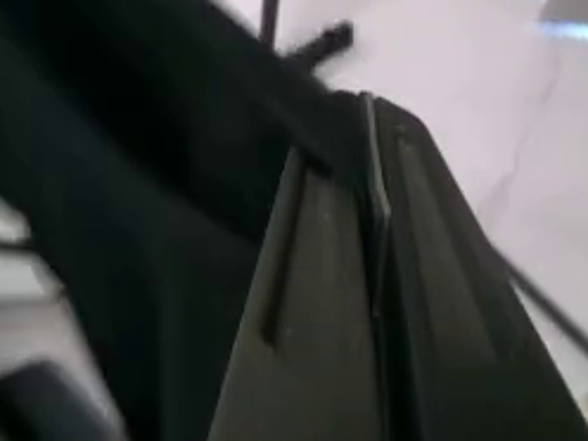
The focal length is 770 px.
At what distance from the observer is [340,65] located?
1.32 m

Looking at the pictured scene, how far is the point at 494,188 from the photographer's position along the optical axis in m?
1.24

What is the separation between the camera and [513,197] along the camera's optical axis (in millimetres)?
1232

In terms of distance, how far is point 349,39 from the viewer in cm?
134.0

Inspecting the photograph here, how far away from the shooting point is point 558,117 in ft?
4.30

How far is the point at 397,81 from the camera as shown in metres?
1.31

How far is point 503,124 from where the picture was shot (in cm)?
129.6

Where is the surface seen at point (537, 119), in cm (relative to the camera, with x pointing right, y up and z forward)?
(41.6, 17.5, 130.6)

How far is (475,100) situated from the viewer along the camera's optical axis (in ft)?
4.31

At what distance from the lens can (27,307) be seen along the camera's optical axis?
2.694 feet
